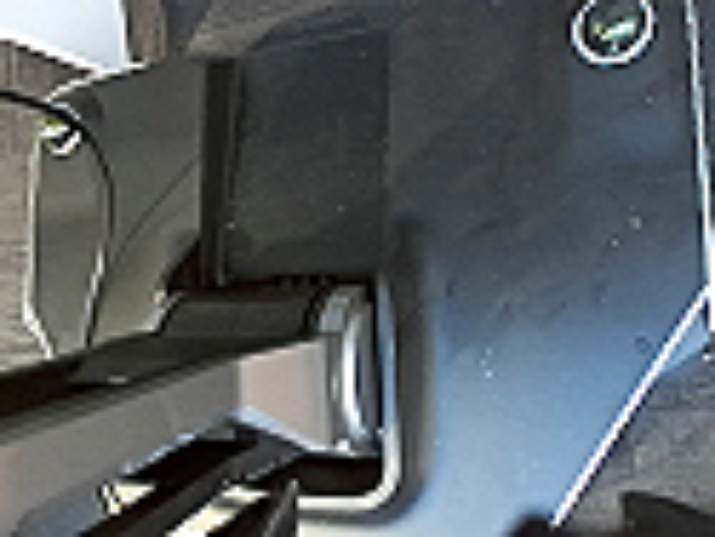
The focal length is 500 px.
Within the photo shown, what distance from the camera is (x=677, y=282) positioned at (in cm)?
34.9

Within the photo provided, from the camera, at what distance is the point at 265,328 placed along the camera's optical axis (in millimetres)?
359

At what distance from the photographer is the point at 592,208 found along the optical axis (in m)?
0.371

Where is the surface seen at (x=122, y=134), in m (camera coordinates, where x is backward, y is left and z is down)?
(-0.537, 0.247, -0.142)

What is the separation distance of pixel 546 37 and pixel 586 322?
22.7 cm

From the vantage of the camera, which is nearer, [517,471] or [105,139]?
[517,471]

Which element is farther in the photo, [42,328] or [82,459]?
[42,328]

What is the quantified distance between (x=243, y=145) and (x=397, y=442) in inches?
13.18

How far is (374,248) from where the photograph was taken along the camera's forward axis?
45.4 cm

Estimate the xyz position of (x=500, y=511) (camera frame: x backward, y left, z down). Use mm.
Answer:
(-377, -110, 187)

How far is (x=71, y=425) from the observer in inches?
6.91

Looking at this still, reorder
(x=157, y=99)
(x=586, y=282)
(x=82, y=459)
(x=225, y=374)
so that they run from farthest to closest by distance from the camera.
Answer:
(x=157, y=99)
(x=586, y=282)
(x=225, y=374)
(x=82, y=459)

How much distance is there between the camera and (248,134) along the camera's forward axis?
1.728 ft

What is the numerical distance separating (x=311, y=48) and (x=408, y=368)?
13.38 inches

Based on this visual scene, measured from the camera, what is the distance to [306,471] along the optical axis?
44.5 centimetres

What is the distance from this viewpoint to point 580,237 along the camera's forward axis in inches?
14.68

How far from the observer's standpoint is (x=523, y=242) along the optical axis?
38.7 cm

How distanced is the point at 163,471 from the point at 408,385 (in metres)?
0.203

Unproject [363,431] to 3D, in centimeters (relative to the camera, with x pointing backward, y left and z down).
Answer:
(-35.6, -0.5, 11.7)

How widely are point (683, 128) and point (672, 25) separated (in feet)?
0.253

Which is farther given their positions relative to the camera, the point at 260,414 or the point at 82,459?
the point at 260,414

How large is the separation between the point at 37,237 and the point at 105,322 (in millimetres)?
140

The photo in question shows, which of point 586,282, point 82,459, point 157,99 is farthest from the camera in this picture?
point 157,99
